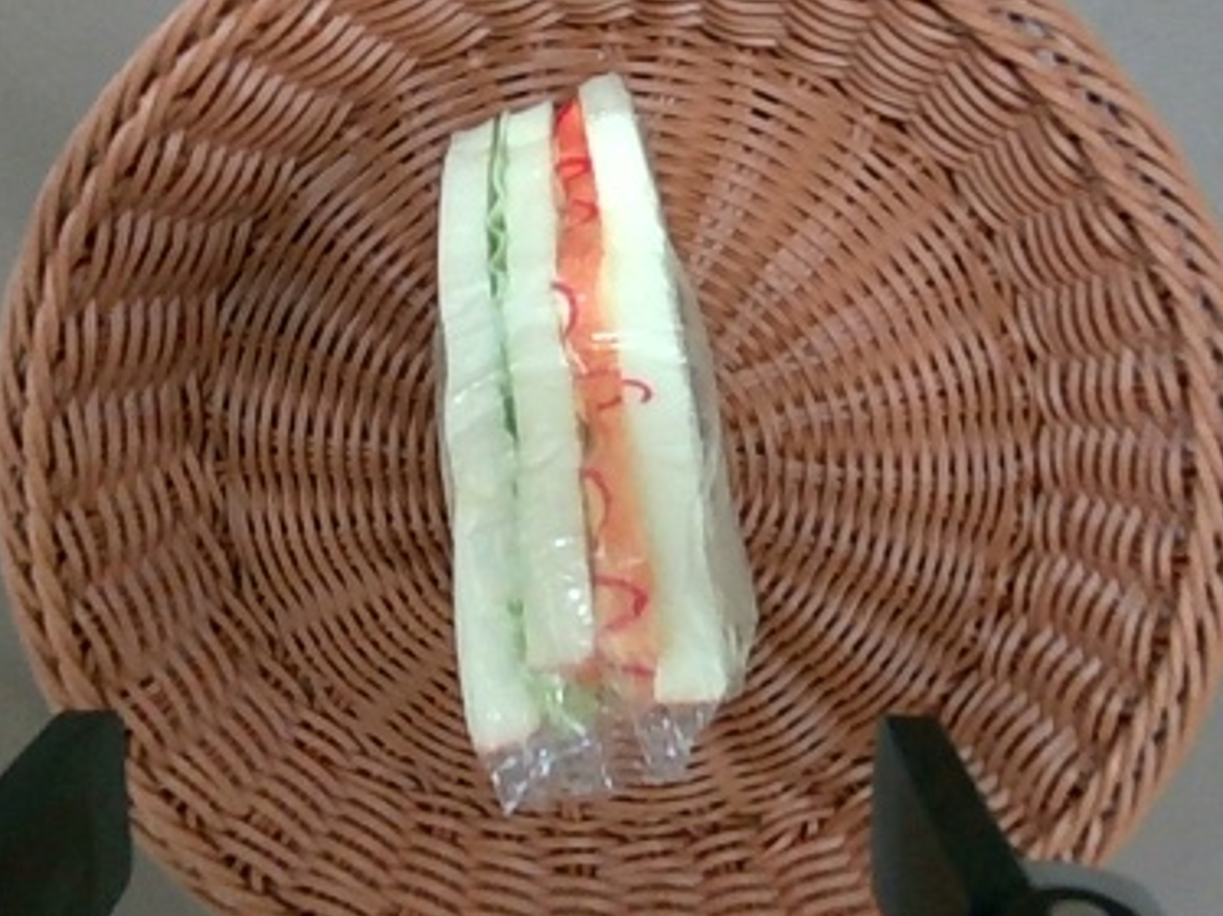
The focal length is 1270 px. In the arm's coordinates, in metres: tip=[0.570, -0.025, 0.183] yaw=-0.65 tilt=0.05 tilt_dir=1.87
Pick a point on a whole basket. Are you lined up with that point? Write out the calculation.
Whole basket: pixel (956, 253)
Going straight down, the gripper lands at: (545, 586)
Error right in the picture ≈ 0.094 m
Error up in the picture ≈ 0.049 m
Picture right, in the arm's axes = (cos(yaw), sin(yaw)) = (cos(-0.65), sin(-0.65)) = (0.796, -0.605)
Picture up, in the arm's axes = (-sin(yaw), cos(yaw)) = (0.605, 0.796)
Move = error right × picture right + error up × picture up = 0.094 × (0.796, -0.605) + 0.049 × (0.605, 0.796) = (0.104, -0.018) m
Target = tip + move = (0.570, -0.025) + (0.104, -0.018) = (0.674, -0.043) m
Distance to move = √(0.104² + (-0.018)²) = 0.106 m
Lined up (within 0.02 m)? 0.106 ≥ 0.02, so no
